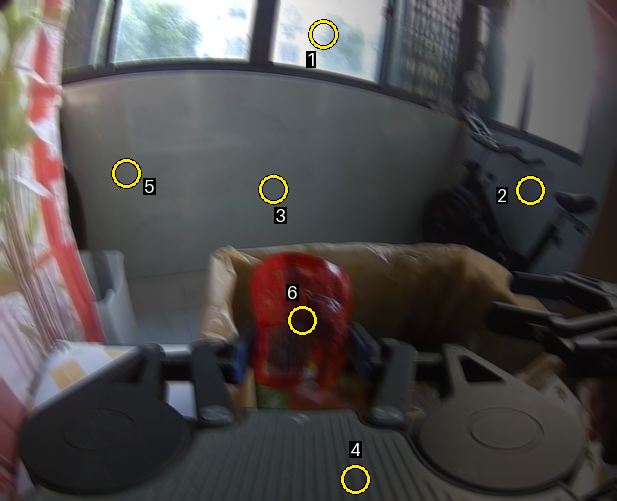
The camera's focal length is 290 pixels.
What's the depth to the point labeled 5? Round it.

1.0 metres

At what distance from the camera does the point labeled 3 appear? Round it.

1.4 metres

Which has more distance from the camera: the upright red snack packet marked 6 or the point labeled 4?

The upright red snack packet marked 6

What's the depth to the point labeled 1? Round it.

1.2 metres

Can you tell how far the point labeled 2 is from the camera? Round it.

1.3 metres

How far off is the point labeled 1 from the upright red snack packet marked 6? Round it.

1.6 metres

